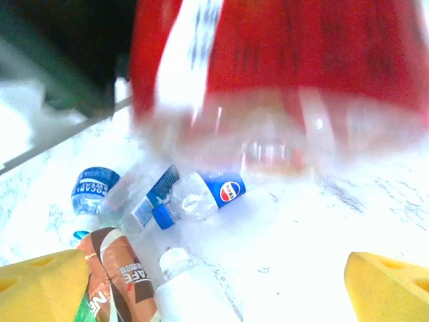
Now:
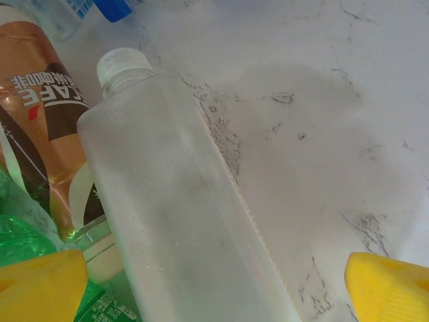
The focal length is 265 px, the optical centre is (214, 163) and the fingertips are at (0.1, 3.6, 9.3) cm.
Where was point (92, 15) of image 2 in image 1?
[149, 224]
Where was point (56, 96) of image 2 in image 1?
[139, 277]
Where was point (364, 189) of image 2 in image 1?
out of view
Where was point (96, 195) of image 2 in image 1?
out of view
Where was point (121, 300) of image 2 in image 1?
out of view
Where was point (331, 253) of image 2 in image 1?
out of view
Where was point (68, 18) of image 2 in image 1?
[137, 228]
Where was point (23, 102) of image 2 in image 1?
[124, 281]
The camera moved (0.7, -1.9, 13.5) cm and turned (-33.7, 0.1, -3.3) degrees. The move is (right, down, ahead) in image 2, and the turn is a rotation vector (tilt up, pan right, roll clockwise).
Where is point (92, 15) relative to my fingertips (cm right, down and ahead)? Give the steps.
Match in image 1: (149, 224)
Lens distortion: small
Without the rotation = (149, 224) rotated by (33.7, -0.1, 3.3) degrees = (147, 59)
Shift in x = 147 - 92 = 55 px
Pixels from centre = 147 - 214 = -67 px
Depth = (focal length * move right - pixels from centre * move ahead) / shift = (265 * 0.7 - (-67) * 13.5) / 55 = (185.5 - (-904.5)) / 55 = 1090 / 55 = 19.8 cm
Right of the camera: about -9.3 cm
Down from the camera: about -11.2 cm
From the fingertips = (right, down, depth) - fingertips = (-9.3, -11.2, 19.8) - (0.1, 3.6, 9.3) = (-9.4, -14.8, 10.5) cm
Is that point where the fingertips would close? no
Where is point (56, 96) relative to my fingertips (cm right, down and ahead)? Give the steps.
Match in image 1: (139, 277)
Lens distortion: small
Without the rotation = (139, 277) rotated by (33.7, -0.1, 3.3) degrees = (142, 110)
Shift in x = 142 - 56 = 86 px
Pixels from centre = 142 - 214 = -72 px
Depth = (focal length * move right - pixels from centre * move ahead) / shift = (265 * 0.7 - (-72) * 13.5) / 86 = (185.5 - (-972)) / 86 = 1157.5 / 86 = 13.5 cm
Right of the camera = (x - centre x) * depth / focal length = (56 - 214) * 13.5 / 265 = -8.0 cm
Down from the camera = (y - centre y) * depth / focal length = (96 - 163) * 13.5 / 265 = -3.4 cm
From the fingertips = (right, down, depth) - fingertips = (-8.0, -3.4, 13.5) - (0.1, 3.6, 9.3) = (-8.1, -7.0, 4.2) cm
Is that point where the fingertips would close? no
